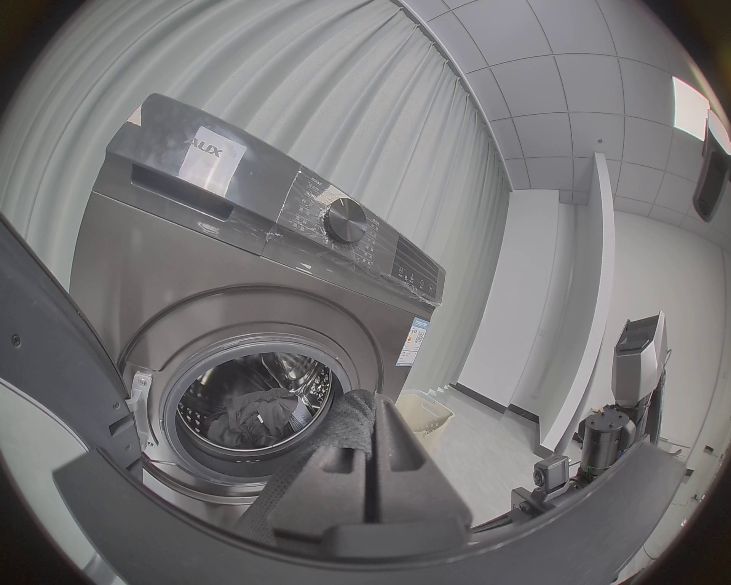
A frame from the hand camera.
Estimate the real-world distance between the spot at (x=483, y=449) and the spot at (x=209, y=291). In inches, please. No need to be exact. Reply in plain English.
The estimated distance from the spot at (x=209, y=291) to the spot at (x=483, y=449) is 68 inches.
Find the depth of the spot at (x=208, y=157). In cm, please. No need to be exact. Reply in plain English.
The spot at (x=208, y=157) sits 14 centimetres from the camera.
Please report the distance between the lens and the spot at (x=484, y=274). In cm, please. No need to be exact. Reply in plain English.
The spot at (x=484, y=274) sits 198 centimetres from the camera.
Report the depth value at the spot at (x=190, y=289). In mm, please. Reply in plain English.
Measured from the camera, the spot at (x=190, y=289) is 168 millimetres away.
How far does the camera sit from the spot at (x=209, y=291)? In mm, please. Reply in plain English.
The spot at (x=209, y=291) lies at roughly 183 millimetres from the camera.
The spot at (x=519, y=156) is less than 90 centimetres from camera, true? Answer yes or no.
No
